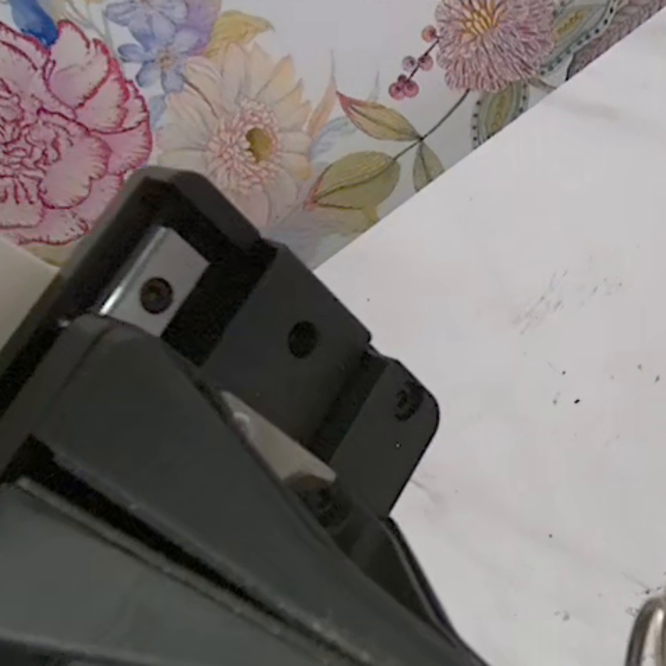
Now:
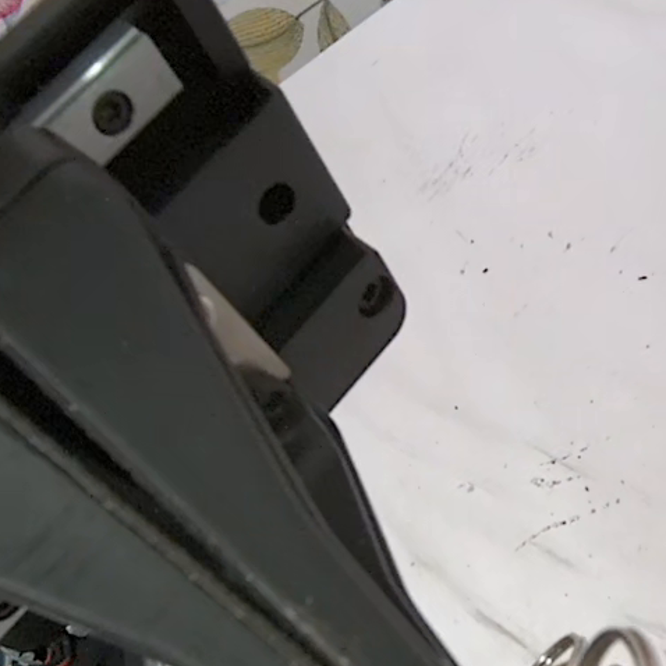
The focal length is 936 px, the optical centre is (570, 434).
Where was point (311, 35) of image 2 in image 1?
[407, 175]
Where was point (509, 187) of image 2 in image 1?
[599, 321]
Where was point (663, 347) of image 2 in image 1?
out of view
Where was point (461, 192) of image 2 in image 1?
[553, 326]
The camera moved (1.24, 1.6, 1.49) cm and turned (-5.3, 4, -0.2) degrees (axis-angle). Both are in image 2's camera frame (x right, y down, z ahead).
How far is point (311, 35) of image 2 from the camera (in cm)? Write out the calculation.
Same point in image 1: (407, 175)
Lens distortion: small, but non-square pixels can throw off triangulation
Estimated depth ~ 66.1 cm
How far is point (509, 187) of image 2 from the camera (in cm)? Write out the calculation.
Same point in image 1: (599, 321)
Lens distortion: small, but non-square pixels can throw off triangulation
Estimated depth ~ 48.9 cm
